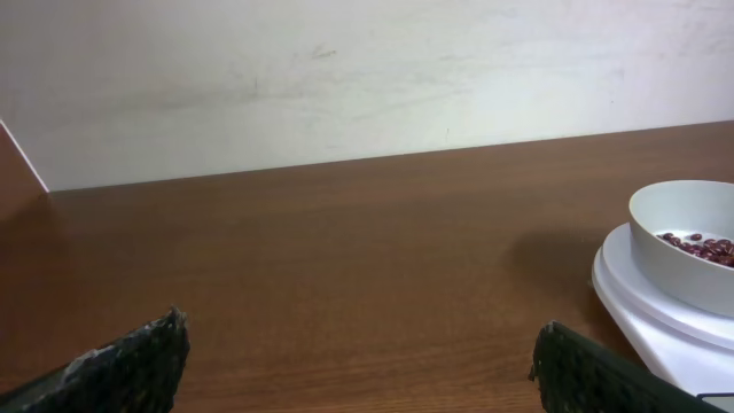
Centering the tool tip on the scale seen at [679, 334] calls for a sideways translation of 21.0 cm to the right.
The sideways correction needed to align the end effector with the round white bowl seen at [684, 208] is 26.2 cm to the right.
The axial distance from the jaws to the scale seen at [679, 334] is 11.5 cm.
The remaining forward travel before the fingers are even with the round white bowl seen at [684, 208] is 20.3 cm.
